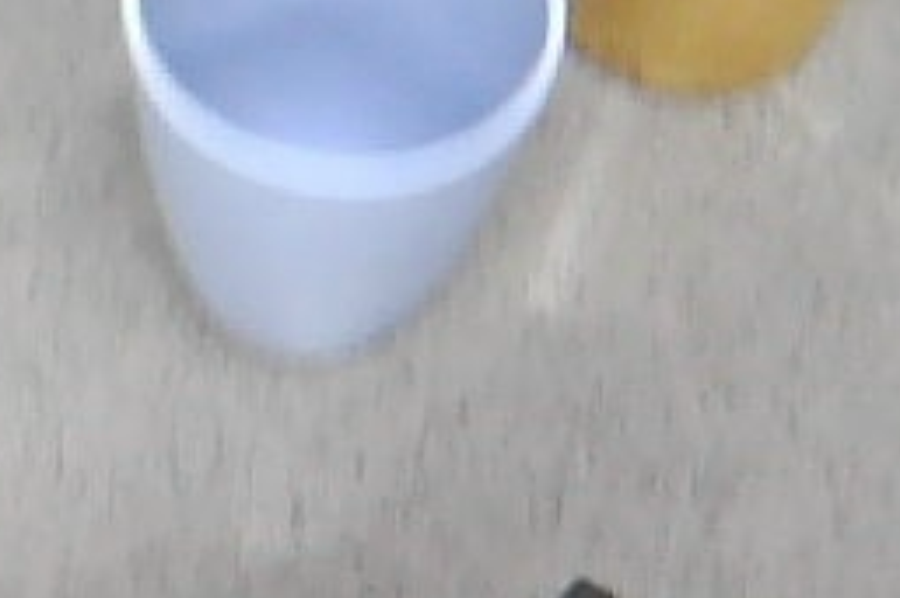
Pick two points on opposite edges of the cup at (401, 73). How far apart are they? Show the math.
Physical size ≈ 7.5 cm
Endpoints: (141, 115), (563, 47)
Size in the image = √((563 - 141)² + (115 - 47)²) = 427 px
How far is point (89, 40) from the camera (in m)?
0.422
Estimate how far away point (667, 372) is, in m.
0.397
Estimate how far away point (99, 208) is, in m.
0.403
